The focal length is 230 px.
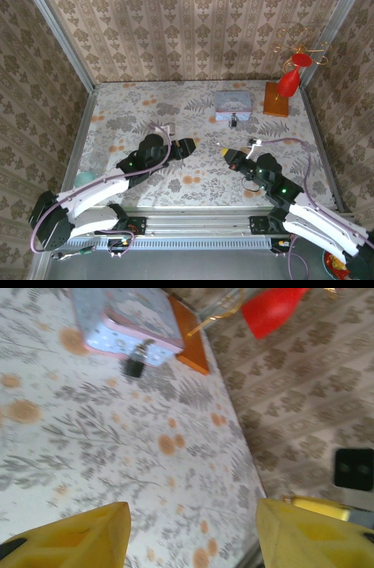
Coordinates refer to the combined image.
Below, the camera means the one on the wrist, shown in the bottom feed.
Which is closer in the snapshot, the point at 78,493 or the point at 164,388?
the point at 78,493

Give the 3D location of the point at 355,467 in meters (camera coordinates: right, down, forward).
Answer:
(0.160, 0.038, 0.217)

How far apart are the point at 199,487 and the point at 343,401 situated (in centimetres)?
44.7

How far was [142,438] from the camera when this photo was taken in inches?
14.75

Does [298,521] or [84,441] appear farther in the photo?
[84,441]

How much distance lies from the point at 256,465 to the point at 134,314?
0.562 meters

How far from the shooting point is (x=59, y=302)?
0.347 meters

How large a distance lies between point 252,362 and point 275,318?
274 mm

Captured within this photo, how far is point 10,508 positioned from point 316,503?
269 millimetres

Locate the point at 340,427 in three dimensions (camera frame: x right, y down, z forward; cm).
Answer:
(39.6, -0.2, 59.0)

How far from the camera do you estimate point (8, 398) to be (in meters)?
0.247

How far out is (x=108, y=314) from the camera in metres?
0.309

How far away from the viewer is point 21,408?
0.253 m

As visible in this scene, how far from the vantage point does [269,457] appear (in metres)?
0.701

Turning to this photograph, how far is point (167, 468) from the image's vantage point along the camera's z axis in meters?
0.394

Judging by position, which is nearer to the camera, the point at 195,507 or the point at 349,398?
the point at 195,507

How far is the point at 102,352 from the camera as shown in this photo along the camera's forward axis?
0.370 meters
